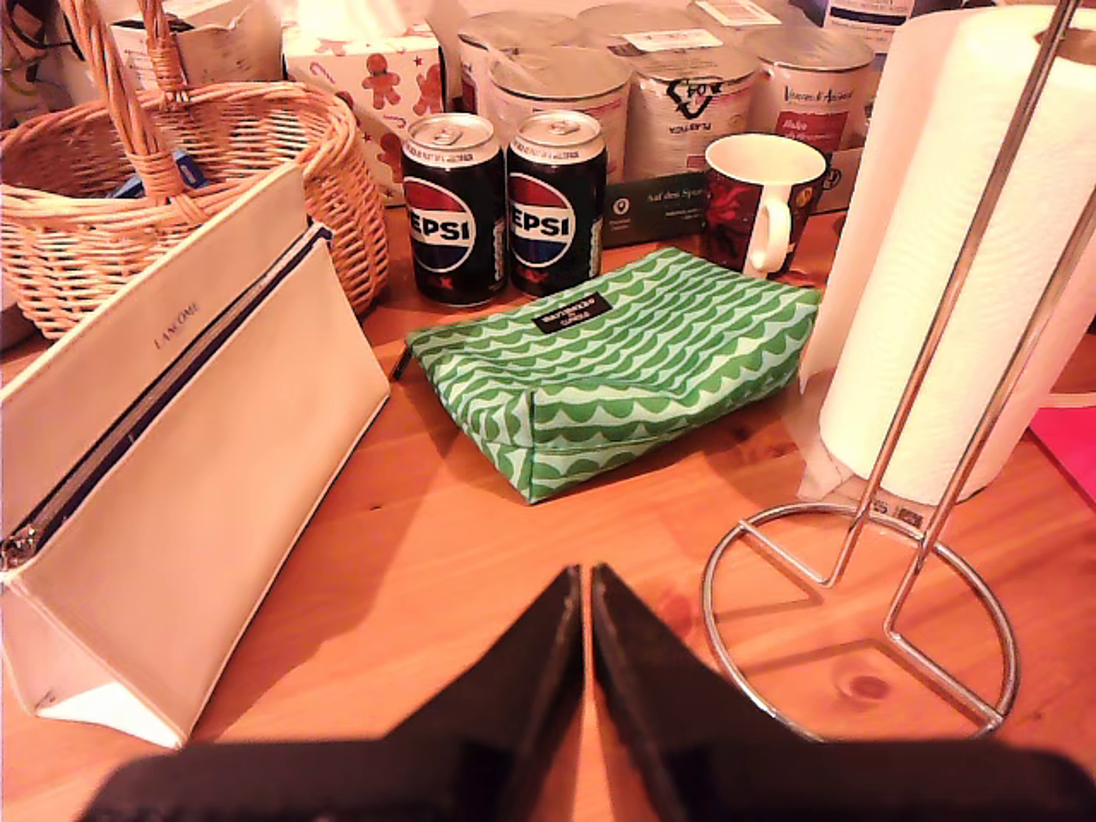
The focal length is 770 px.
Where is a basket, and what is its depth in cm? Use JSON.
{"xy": [74, 244], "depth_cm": 39.3}
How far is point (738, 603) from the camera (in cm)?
34.3
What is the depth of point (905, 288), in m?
0.32
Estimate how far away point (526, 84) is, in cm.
51.3
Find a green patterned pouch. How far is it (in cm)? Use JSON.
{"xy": [550, 398], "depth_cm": 38.2}
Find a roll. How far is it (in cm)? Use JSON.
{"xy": [956, 67], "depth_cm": 26.7}
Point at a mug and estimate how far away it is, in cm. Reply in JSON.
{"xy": [762, 178], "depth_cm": 53.4}
